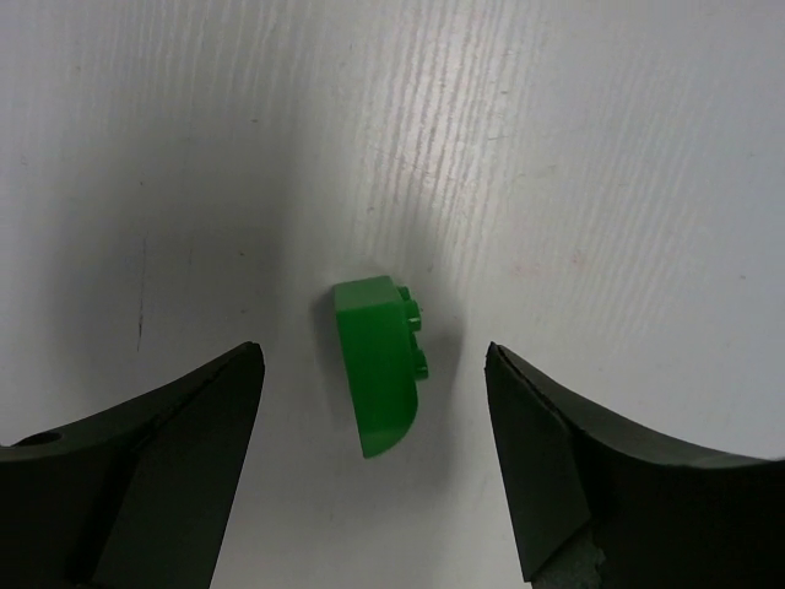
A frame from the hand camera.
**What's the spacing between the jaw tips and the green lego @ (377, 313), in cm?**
2.0

